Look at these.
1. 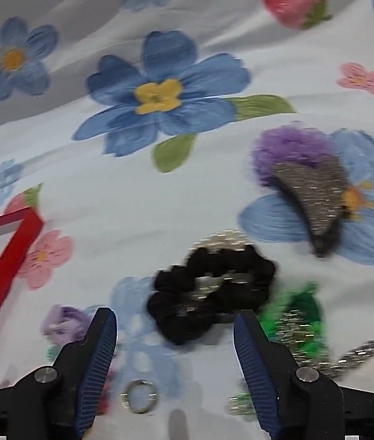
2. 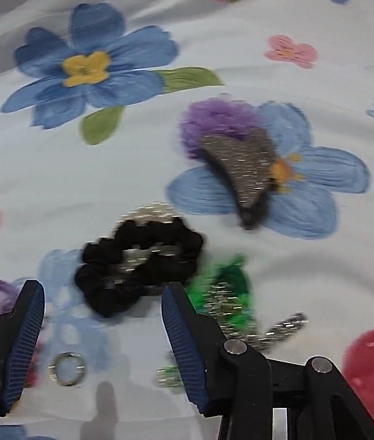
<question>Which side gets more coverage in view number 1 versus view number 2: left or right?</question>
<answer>Left</answer>
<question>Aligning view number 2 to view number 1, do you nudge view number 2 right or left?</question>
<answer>Right</answer>
